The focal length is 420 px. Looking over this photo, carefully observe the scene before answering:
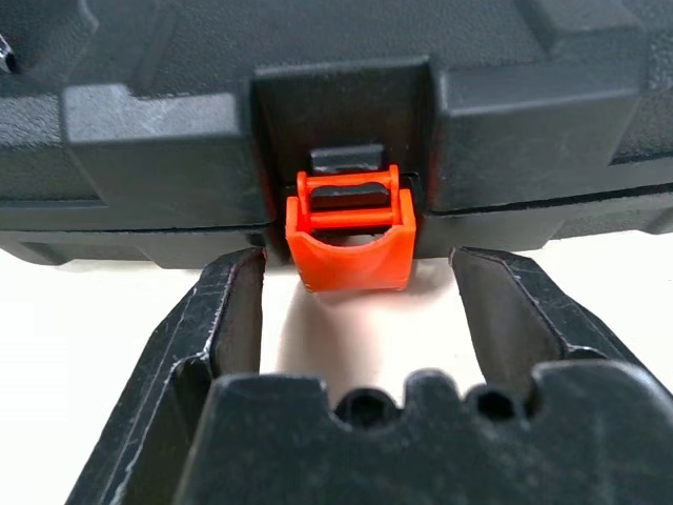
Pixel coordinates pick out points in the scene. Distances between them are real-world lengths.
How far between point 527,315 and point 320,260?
0.04 metres

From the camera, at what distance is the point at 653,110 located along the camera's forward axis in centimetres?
7.5

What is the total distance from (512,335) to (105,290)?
115mm

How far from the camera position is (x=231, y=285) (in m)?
0.08

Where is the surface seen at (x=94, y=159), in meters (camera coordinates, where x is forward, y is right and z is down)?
(0.077, -0.045, -0.017)

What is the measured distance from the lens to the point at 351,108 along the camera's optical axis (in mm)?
82

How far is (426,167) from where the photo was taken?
0.09 metres

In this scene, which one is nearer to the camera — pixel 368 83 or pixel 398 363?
pixel 368 83

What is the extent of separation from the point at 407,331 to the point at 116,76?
0.09 metres

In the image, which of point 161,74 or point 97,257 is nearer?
point 161,74

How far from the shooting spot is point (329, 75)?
2.99 inches

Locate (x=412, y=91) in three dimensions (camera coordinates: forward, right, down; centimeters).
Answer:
(7.8, 1.5, -3.0)

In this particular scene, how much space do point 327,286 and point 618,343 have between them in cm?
6.5

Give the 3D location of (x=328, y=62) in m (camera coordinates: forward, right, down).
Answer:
(0.076, -0.001, -0.034)

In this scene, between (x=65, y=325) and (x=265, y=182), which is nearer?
(x=265, y=182)

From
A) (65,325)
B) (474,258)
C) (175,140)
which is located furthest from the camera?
(65,325)

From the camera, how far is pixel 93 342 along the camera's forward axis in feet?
0.38

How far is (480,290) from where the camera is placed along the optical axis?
9.2cm

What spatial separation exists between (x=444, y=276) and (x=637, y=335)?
0.168 feet

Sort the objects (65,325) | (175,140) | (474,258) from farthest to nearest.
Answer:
(65,325) → (474,258) → (175,140)

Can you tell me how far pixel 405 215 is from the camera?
0.287ft

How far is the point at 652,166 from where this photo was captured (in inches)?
3.36

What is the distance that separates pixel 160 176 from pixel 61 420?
7.3 centimetres
